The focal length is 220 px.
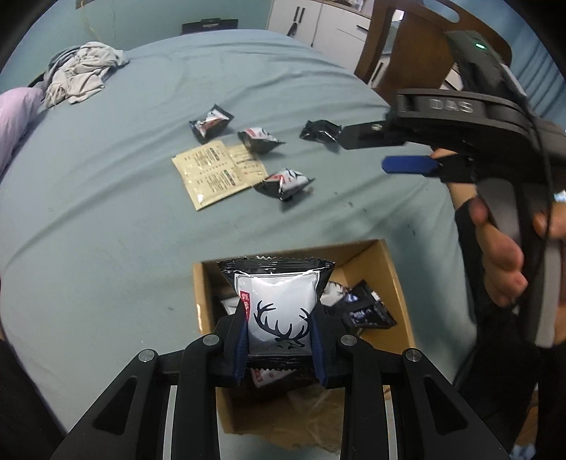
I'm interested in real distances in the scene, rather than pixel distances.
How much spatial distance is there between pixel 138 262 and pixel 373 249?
25.0cm

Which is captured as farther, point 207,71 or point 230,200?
point 207,71

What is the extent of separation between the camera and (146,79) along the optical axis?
0.342m

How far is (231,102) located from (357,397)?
1.440 ft

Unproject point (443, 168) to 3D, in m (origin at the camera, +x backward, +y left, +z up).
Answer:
(-0.115, -0.114, 0.050)

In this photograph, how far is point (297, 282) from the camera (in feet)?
0.338

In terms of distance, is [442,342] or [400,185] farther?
[400,185]

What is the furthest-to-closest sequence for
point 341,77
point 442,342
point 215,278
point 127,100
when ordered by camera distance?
point 341,77, point 127,100, point 442,342, point 215,278

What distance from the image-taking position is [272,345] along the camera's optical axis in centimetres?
9.4

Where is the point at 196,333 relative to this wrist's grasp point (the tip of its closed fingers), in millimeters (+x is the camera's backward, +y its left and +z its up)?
(-59, 83, -57)

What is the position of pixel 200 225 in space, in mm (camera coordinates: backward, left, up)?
(-236, 91, 17)

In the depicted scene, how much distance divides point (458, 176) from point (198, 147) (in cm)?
31.2

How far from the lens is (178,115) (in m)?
0.302

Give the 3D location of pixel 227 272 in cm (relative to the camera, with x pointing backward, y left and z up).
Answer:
(-10.7, 2.7, -1.6)

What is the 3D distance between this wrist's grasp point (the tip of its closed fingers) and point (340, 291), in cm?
10.1

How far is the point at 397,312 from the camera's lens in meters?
0.174

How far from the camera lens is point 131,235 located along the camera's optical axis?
21.2cm

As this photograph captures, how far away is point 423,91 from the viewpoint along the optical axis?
90 millimetres

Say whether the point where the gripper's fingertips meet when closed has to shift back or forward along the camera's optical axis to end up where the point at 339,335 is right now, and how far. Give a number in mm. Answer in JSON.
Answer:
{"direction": "back", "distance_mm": 47}

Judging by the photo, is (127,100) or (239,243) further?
(127,100)

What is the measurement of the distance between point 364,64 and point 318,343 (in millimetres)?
767

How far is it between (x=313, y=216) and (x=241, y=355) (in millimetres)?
218

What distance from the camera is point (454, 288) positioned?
0.281 m

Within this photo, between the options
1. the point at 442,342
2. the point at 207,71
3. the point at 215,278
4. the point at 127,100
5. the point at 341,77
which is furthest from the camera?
the point at 341,77

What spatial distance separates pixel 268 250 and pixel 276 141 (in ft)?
0.500

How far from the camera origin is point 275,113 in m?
0.349

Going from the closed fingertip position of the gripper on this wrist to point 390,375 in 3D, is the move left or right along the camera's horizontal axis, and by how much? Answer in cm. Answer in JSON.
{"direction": "right", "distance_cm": 4.2}
